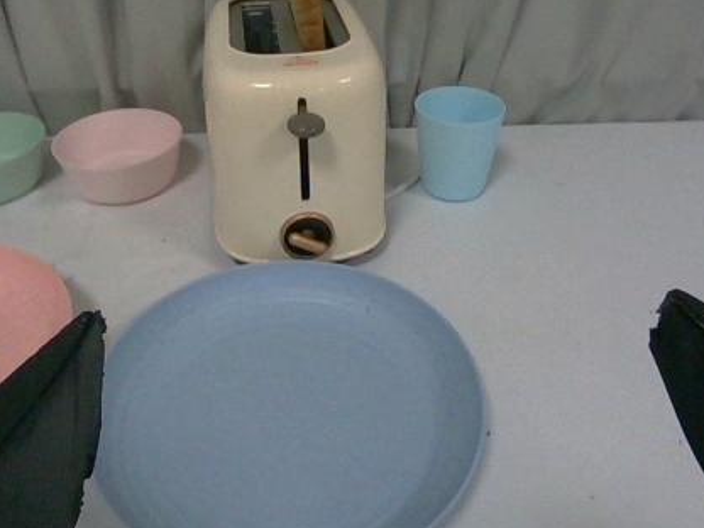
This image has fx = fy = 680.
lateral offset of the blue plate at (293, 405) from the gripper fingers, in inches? left by 0.4 in
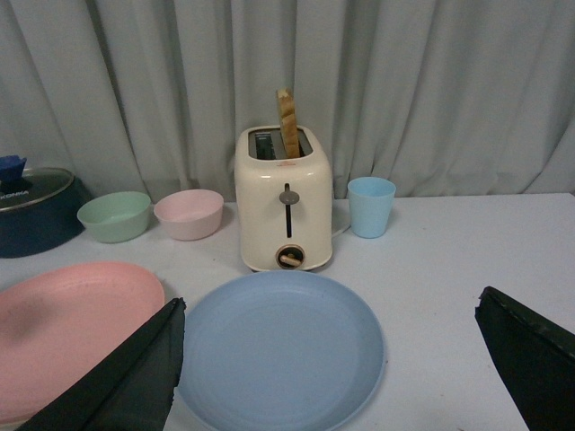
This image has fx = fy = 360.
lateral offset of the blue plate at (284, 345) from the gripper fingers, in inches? left by 0.5 in
